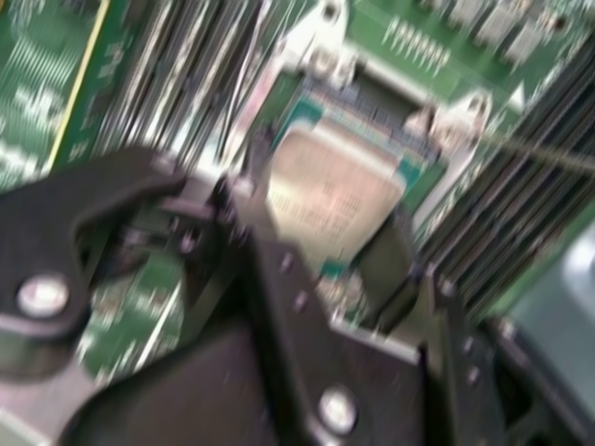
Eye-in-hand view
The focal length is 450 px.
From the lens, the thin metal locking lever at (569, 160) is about four inches away.
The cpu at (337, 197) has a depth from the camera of six inches.
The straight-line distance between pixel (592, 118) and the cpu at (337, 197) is three inches.
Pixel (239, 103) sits six inches from the camera.
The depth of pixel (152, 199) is four inches.
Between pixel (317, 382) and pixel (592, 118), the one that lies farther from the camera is pixel (592, 118).
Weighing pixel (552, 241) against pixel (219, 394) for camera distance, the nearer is pixel (219, 394).
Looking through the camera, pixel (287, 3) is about five inches away.
